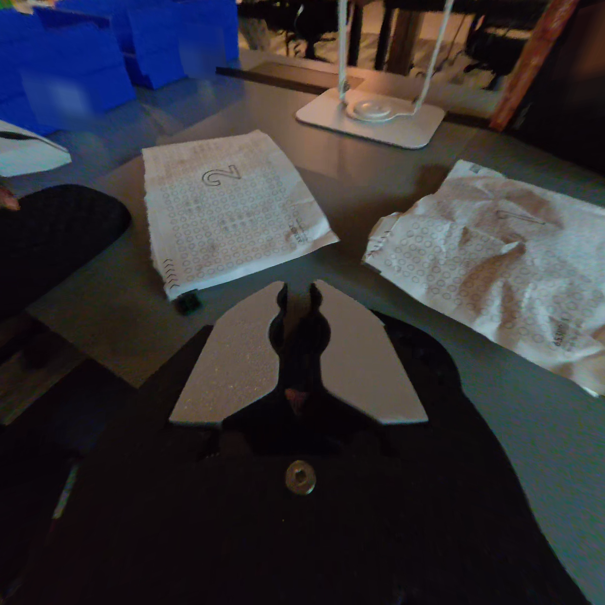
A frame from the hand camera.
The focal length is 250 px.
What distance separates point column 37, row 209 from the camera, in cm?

26.7cm

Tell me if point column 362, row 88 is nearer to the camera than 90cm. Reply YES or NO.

YES

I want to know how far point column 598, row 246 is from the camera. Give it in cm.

21.1cm

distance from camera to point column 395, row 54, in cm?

206.9cm

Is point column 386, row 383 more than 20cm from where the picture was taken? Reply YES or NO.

NO

